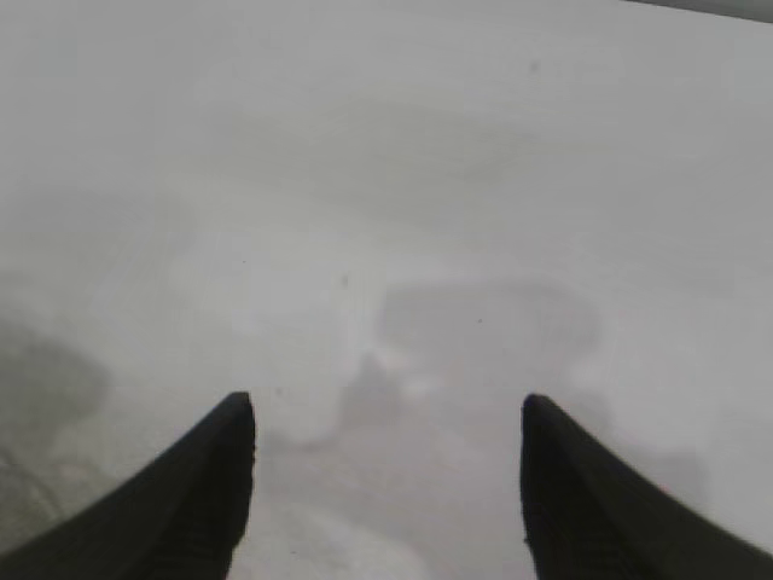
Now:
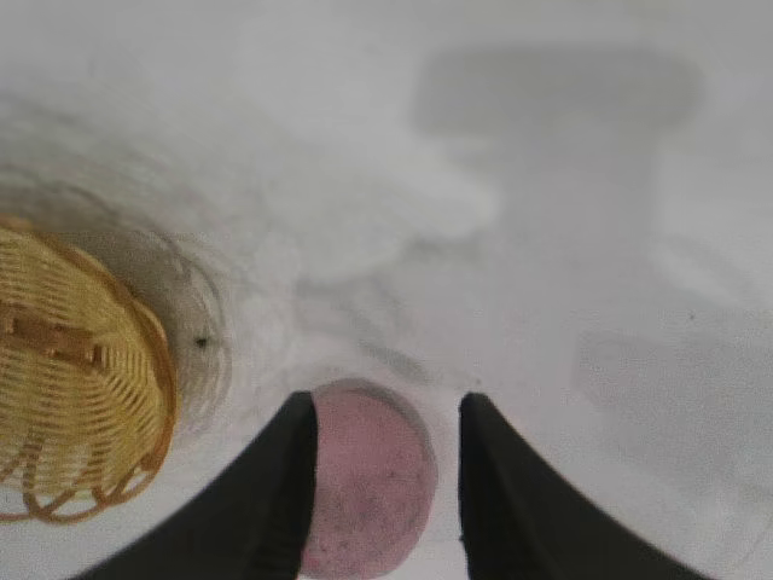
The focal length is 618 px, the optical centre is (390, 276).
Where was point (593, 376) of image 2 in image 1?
out of view
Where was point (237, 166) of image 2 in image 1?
hidden
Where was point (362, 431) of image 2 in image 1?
out of view
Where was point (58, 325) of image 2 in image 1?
out of view
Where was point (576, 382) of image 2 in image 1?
out of view
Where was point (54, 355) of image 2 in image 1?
out of view
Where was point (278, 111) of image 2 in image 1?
hidden
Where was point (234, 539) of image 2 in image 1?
on the gripper
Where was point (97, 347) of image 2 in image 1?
out of view
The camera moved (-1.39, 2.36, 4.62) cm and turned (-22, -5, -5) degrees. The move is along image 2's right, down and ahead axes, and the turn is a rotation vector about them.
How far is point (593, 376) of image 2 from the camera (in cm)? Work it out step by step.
In image 1: out of view, so can't triangulate
Estimated depth ≈ 21.1 cm
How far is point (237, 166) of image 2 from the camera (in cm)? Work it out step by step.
In image 1: hidden, so can't triangulate
Estimated depth ≈ 22.9 cm
